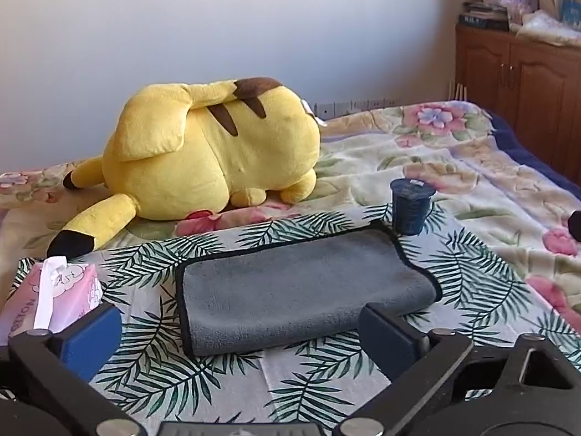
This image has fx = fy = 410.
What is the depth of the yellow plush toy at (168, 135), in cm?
68.1
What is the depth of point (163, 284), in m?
0.513
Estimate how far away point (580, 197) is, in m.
0.632
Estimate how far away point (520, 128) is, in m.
1.379
